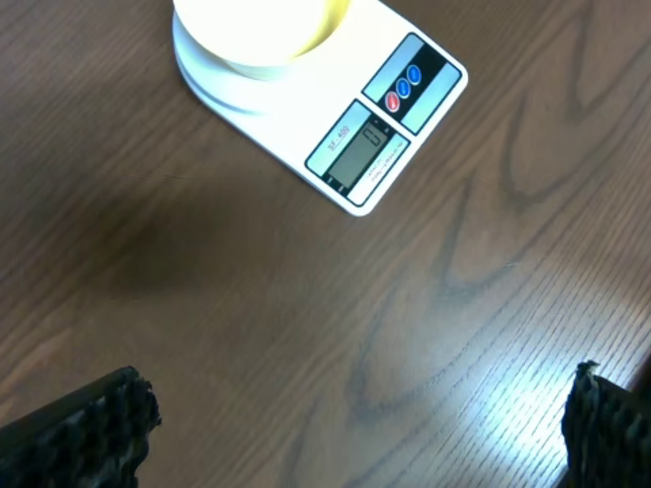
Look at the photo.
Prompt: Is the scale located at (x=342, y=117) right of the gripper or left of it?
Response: left

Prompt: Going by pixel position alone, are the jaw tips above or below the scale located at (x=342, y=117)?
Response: below

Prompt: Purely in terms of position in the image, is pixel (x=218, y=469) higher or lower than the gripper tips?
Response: lower

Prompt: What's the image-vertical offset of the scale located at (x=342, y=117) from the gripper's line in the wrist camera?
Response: up by 0.010 m

